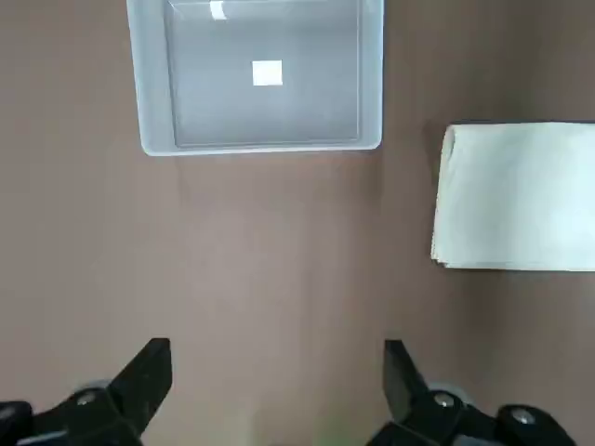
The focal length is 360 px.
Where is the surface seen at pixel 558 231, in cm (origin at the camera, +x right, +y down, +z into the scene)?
(42.2, 0.6, 58.2)

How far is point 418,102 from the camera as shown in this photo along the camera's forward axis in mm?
569

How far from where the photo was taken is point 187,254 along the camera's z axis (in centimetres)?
61.5

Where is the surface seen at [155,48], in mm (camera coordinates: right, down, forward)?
(-209, -262, 522)

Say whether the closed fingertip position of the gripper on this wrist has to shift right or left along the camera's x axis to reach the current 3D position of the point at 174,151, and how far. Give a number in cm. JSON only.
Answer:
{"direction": "left", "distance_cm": 17.0}

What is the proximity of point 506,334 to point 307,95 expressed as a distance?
1.769ft

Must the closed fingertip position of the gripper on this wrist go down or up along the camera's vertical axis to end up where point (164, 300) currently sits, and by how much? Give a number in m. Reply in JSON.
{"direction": "down", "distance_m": 0.076}

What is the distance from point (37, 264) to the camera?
62.0 centimetres

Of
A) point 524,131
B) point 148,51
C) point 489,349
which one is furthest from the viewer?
point 489,349

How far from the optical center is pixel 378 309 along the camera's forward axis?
629 mm

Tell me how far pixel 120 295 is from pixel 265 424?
1.165 ft

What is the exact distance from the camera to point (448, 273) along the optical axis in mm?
617

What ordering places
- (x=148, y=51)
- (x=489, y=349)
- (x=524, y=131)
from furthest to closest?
(x=489, y=349), (x=524, y=131), (x=148, y=51)

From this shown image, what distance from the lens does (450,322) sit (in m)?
0.63

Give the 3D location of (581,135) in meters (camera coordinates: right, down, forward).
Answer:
(0.439, -0.145, 0.555)

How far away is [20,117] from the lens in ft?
1.89

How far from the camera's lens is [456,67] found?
1.833 feet

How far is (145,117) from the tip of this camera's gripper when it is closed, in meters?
0.44

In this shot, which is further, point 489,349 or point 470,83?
point 489,349

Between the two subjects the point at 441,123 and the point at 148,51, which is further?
the point at 441,123

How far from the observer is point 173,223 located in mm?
606

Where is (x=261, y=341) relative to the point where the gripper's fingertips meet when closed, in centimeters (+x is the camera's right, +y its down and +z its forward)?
(-5.8, 15.1, 48.5)

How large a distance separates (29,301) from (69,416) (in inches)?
27.16

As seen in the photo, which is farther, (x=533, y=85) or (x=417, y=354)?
(x=417, y=354)

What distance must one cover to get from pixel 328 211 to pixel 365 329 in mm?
221

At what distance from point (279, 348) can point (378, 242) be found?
25.8cm

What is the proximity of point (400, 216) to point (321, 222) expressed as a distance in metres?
0.13
